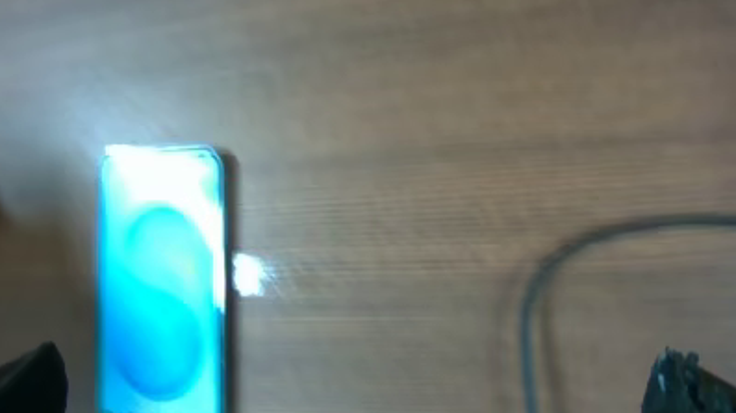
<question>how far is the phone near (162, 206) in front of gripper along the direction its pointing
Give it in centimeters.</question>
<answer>Approximately 19.3 cm.</answer>
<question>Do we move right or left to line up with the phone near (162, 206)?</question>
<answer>Left.</answer>
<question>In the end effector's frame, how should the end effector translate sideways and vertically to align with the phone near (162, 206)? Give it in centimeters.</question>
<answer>Left 9.9 cm, then down 7.5 cm.</answer>
